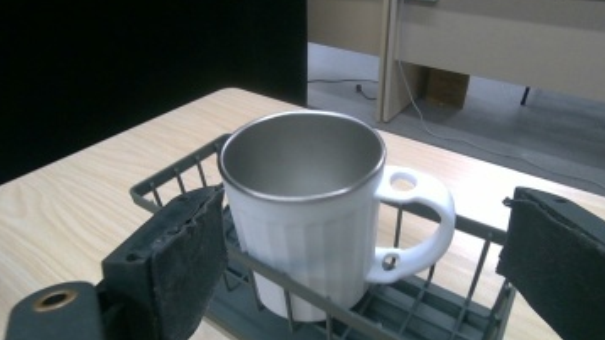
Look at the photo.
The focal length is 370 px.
Would you mind estimating how wide the mug is in cm? Digits only.
=> 8.8
How long is the mug at its longest point in cm? Digits only.
=> 12.9
What's the straight distance from the rack at (431,335) over to the mug at (308,175) in cm? Digits only.
=> 12.7
How far is the rack from where the picture was taken in cm? Digits only.
=> 23.0
